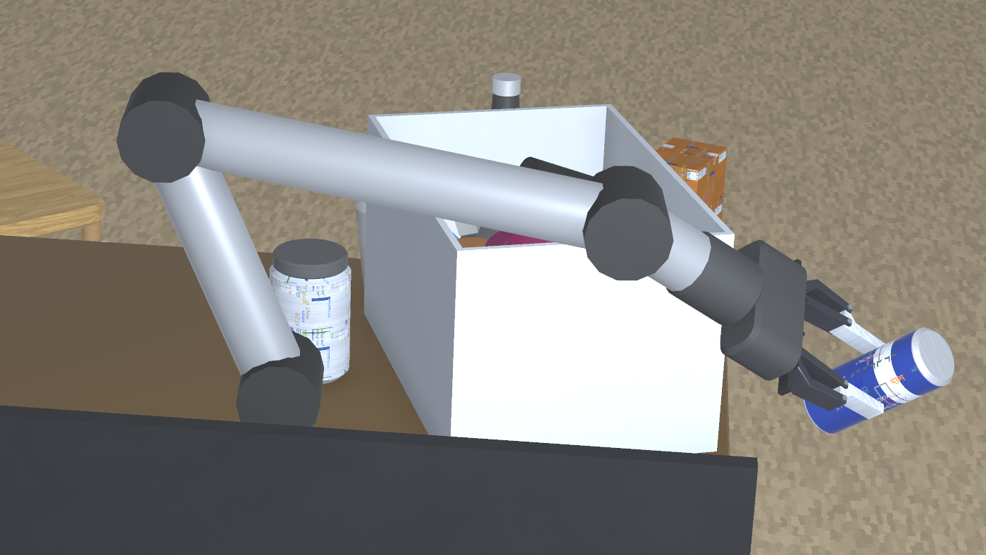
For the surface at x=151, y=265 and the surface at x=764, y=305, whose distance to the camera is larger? As for the surface at x=151, y=265 and the surface at x=764, y=305, the farther away is the surface at x=151, y=265.
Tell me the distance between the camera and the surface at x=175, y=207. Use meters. The z-distance from the camera to the surface at x=175, y=207 is 2.0 metres.
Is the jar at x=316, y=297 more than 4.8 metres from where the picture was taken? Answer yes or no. No.
